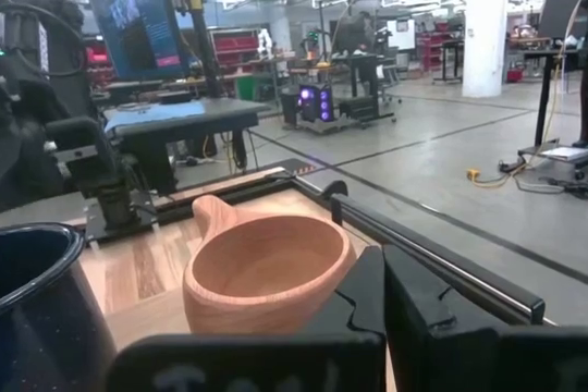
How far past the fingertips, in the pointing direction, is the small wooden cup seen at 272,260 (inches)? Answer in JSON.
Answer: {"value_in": 3.9}
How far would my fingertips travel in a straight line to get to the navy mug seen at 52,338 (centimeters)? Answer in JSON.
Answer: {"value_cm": 14.2}
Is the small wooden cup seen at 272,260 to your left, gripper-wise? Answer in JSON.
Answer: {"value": true}
